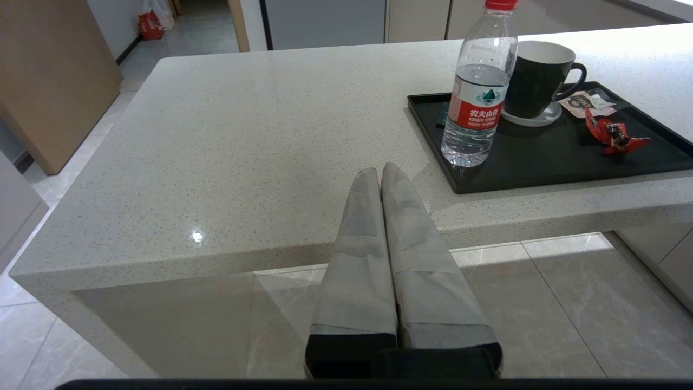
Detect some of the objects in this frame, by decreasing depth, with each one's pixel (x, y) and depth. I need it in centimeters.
1. red plastic bag: [150, 26], 342.6 cm
2. small paper packet: [595, 99], 59.8 cm
3. white saucer: [553, 111], 57.5 cm
4. black tray: [564, 150], 51.0 cm
5. black mug: [541, 68], 50.2 cm
6. red candy wrapper: [615, 137], 49.9 cm
7. clear plastic water bottle: [485, 66], 39.1 cm

